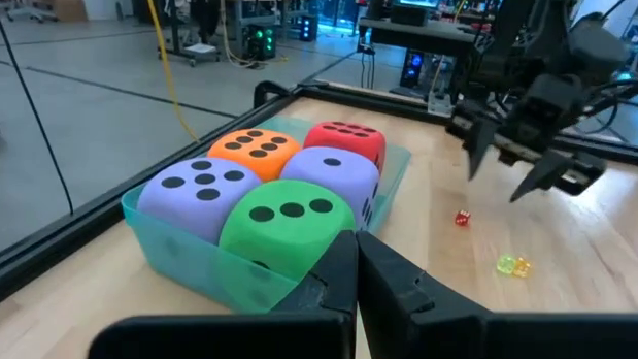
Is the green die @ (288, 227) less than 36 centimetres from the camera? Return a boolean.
true
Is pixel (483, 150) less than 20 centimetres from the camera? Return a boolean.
false
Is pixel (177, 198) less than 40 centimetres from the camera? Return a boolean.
true
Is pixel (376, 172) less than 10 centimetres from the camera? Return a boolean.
false
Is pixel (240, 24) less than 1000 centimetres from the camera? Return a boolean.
true
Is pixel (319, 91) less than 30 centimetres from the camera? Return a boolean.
false
